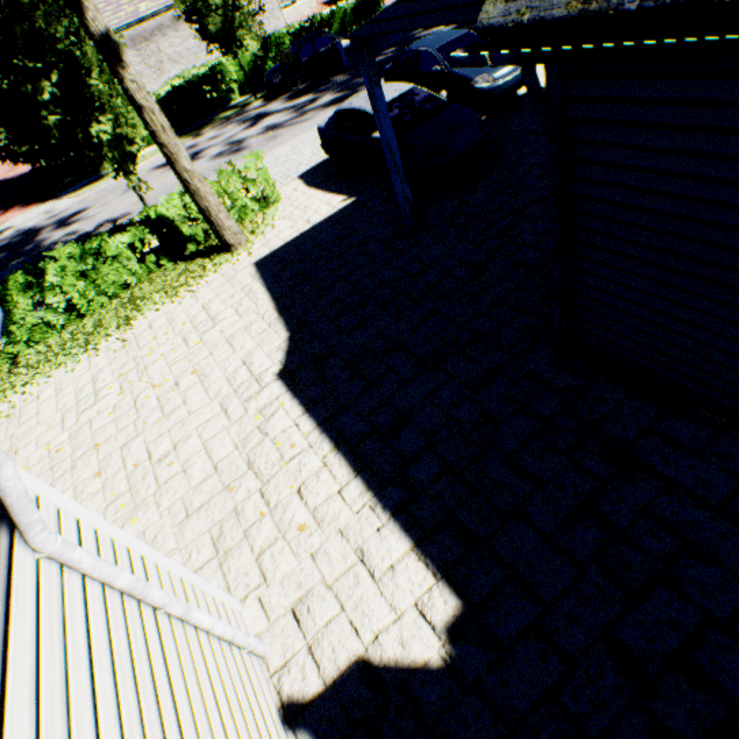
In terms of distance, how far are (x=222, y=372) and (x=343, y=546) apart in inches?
157

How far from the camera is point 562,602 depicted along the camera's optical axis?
3.67 m

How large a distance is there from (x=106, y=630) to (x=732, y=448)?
5.14 meters

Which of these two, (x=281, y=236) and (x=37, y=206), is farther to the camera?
(x=37, y=206)

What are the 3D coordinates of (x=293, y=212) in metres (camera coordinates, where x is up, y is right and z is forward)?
(4.03, -1.96, 11.06)

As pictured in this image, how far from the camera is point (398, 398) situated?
5741 mm

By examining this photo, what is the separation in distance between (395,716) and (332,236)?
830 centimetres

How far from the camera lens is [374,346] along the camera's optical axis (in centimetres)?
658

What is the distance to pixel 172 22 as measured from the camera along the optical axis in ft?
79.2

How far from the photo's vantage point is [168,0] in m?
23.6

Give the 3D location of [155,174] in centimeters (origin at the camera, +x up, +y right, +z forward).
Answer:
(848, -929, 1873)

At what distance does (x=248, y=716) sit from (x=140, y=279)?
10471mm

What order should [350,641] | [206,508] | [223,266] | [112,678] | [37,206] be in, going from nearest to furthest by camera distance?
[112,678] < [350,641] < [206,508] < [223,266] < [37,206]

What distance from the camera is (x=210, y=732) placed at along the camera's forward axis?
277 cm

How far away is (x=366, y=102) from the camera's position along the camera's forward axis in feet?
32.4

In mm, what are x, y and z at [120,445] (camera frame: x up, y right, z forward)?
(-1190, -3927, 6916)

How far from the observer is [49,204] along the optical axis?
2125 centimetres

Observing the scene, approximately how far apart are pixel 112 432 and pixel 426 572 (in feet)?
18.8

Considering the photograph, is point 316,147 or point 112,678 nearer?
point 112,678

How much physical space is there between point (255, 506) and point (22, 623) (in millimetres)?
3294

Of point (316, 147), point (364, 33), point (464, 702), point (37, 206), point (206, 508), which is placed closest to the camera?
point (464, 702)

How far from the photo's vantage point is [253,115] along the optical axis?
68.5ft
